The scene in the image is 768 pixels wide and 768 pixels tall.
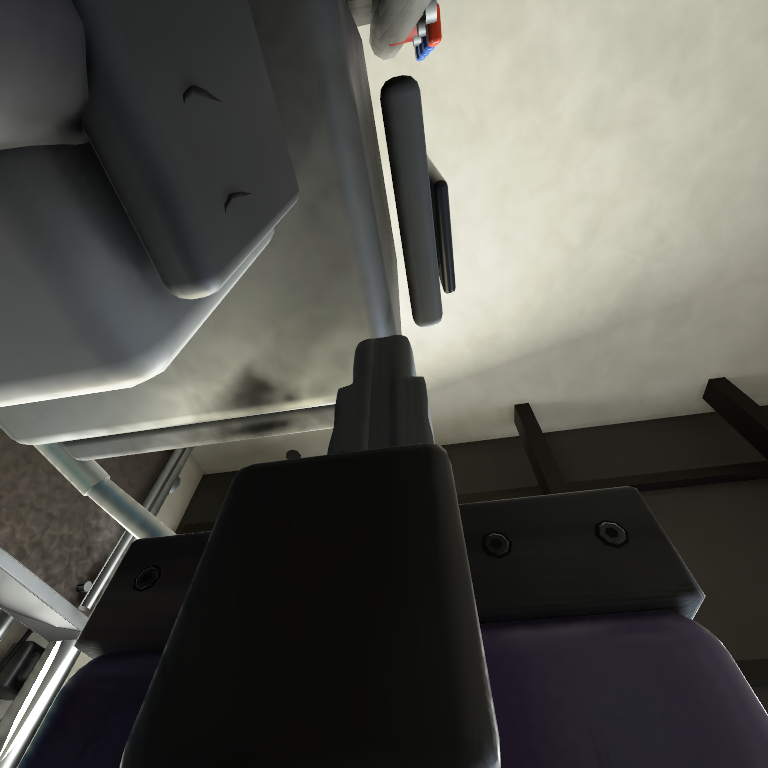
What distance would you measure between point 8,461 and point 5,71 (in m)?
2.662

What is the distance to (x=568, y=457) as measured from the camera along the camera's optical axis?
388.8 centimetres

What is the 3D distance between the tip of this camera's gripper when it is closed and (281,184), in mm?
180

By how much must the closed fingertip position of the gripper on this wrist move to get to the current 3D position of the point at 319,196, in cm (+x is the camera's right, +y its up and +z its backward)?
(-6.1, 16.6, -21.3)

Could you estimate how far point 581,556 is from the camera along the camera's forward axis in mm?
61

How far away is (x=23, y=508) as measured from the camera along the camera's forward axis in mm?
2052

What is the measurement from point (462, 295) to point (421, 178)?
301.9cm

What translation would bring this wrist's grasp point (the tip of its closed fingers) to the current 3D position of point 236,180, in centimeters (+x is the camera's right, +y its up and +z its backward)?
(-7.2, 9.1, -3.6)

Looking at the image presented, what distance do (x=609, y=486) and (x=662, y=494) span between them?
1.414 ft

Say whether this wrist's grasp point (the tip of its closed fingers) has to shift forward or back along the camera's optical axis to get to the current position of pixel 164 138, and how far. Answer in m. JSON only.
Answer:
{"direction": "back", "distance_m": 0.020}

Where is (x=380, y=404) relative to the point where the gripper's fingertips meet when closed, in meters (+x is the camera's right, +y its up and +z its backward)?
(-0.003, -0.012, 0.041)

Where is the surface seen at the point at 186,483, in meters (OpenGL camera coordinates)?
(-2.094, -1.055, -4.281)

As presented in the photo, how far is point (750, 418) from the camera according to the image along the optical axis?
3.375m

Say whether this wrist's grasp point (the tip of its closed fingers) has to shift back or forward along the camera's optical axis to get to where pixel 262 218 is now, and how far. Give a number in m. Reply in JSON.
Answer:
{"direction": "forward", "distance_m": 0.064}

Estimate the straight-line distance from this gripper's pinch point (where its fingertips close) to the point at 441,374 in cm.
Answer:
367.5

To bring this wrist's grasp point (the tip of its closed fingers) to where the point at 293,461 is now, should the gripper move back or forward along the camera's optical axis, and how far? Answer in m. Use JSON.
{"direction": "back", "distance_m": 0.100}

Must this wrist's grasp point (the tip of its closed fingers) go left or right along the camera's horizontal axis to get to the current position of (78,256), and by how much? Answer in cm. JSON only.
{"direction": "left", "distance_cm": 10.7}

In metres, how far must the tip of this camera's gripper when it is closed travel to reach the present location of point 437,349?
3.524

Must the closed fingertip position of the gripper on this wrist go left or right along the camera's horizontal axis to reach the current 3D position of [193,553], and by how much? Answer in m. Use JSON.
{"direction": "left", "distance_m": 0.037}

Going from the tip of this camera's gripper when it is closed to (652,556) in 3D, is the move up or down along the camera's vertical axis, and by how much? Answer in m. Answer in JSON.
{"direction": "down", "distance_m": 0.032}
